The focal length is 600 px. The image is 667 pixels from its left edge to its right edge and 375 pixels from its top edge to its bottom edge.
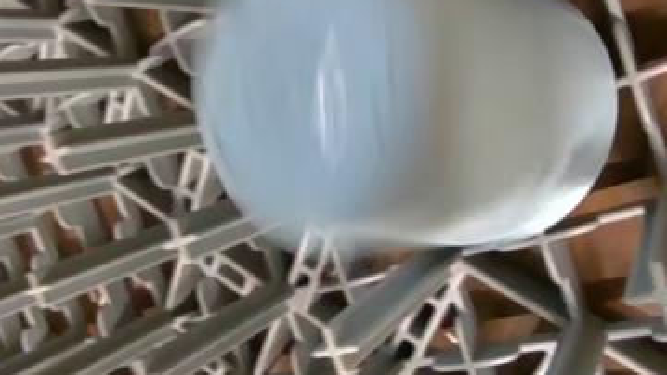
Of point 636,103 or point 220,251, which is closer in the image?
point 636,103

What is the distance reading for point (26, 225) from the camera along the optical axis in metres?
0.329

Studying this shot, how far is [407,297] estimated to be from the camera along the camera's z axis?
16.4 centimetres

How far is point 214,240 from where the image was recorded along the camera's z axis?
24.7 cm

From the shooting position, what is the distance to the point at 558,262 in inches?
7.38

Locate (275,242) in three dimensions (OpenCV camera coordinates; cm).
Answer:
(-2.3, 2.3, 24.6)

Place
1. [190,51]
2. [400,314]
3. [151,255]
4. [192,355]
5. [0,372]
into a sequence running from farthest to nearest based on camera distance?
1. [0,372]
2. [151,255]
3. [190,51]
4. [192,355]
5. [400,314]

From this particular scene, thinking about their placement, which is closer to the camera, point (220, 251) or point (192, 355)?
point (192, 355)

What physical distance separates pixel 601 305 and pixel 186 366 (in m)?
0.141

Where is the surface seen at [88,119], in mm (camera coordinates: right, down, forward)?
(-114, -31, 286)

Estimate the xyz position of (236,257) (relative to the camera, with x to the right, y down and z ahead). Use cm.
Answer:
(-4.1, 3.0, 25.8)

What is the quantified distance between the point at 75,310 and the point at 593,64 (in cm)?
28.9

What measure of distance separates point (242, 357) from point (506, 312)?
0.406 feet

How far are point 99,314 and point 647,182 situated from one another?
0.261 meters

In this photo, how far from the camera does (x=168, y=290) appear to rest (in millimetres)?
289

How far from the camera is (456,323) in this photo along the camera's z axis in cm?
20.5

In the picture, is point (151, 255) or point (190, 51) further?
point (151, 255)

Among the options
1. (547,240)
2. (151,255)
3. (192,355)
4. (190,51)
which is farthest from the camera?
(151,255)

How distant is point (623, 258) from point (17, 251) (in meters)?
0.321

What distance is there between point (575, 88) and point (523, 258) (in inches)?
2.69

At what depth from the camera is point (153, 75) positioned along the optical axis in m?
0.258

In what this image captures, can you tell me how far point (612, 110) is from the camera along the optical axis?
175 millimetres

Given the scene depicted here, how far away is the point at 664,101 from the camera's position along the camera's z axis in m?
0.170
